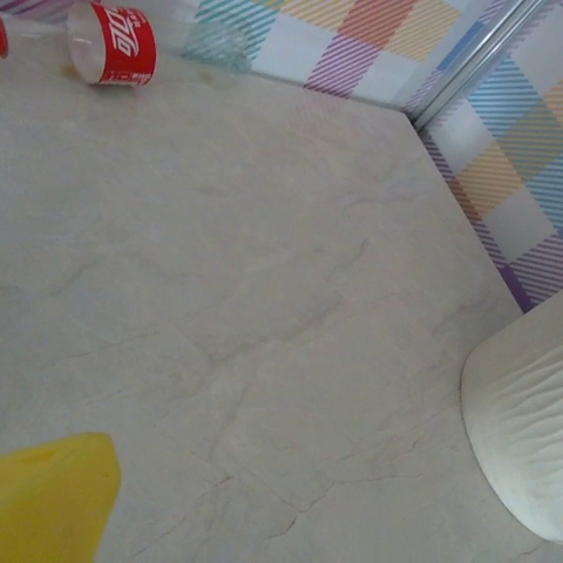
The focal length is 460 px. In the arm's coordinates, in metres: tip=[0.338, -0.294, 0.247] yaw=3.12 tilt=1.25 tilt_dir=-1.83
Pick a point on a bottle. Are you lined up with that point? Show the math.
Bottle: at (120, 46)
Spot straight below the gripper: below the image
Gap right in the image ~ -0.116 m
Gap up in the image ~ 0.357 m
Image right, in the arm's axes = (cos(yaw), sin(yaw)) = (cos(3.12), sin(3.12)) = (-1.000, 0.022)
Image up, in the arm's axes = (-sin(yaw), cos(yaw)) = (-0.022, -1.000)
Move = gap right * image right + gap up * image up = -0.116 * (-1.000, 0.022) + 0.357 * (-0.022, -1.000) = (0.108, -0.360) m
New position = tip + move = (0.338, -0.294) + (0.108, -0.360) = (0.446, -0.654) m
Distance to move = sqrt(0.108**2 + (-0.360)**2) = 0.376 m
Lined up (within 0.02 m)? 0.376 >= 0.02, so no
